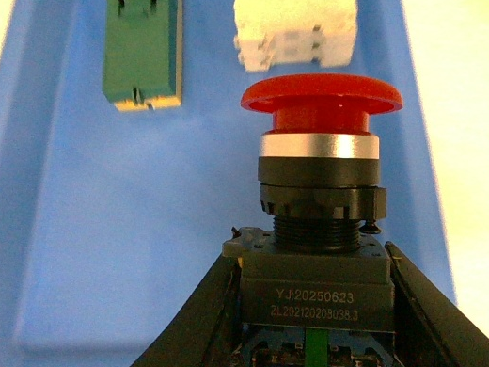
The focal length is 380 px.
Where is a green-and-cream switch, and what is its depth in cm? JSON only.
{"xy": [140, 23], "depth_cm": 24.0}
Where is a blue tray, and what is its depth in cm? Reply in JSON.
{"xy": [55, 240], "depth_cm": 22.8}
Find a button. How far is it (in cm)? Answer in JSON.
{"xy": [322, 165], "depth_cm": 7.8}
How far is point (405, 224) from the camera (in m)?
0.199
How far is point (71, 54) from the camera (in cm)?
27.4
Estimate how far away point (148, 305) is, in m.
0.212
